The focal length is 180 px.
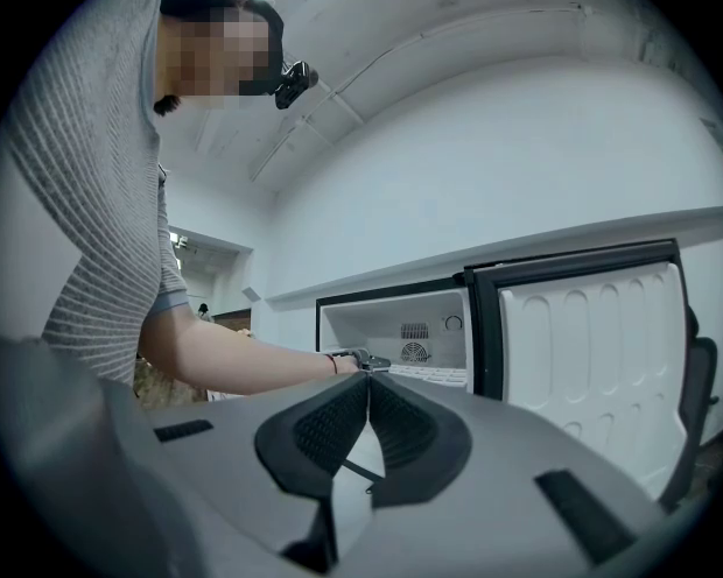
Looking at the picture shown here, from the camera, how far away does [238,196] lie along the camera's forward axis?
6.755 feet

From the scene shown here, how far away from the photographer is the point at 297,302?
180.5 cm

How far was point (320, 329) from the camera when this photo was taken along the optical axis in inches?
19.23

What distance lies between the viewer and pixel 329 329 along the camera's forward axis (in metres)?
0.504

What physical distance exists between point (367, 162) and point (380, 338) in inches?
55.71

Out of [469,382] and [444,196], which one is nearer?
[469,382]

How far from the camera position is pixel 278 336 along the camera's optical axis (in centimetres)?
200.2

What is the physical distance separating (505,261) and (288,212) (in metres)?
2.348

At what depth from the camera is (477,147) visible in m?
0.763

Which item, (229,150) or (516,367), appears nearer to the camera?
(516,367)

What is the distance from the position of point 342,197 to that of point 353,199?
0.159 m

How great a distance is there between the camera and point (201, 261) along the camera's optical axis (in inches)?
163.27

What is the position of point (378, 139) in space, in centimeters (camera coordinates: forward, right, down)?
(126.6, 14.2, -131.2)

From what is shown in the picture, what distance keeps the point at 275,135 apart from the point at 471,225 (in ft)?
8.142

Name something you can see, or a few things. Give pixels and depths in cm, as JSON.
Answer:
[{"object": "fridge", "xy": [397, 331], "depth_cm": 56.2}]

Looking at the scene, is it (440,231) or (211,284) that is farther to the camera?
(211,284)

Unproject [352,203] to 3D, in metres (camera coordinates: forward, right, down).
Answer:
(1.324, -0.071, -0.684)

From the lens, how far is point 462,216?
81.1 centimetres
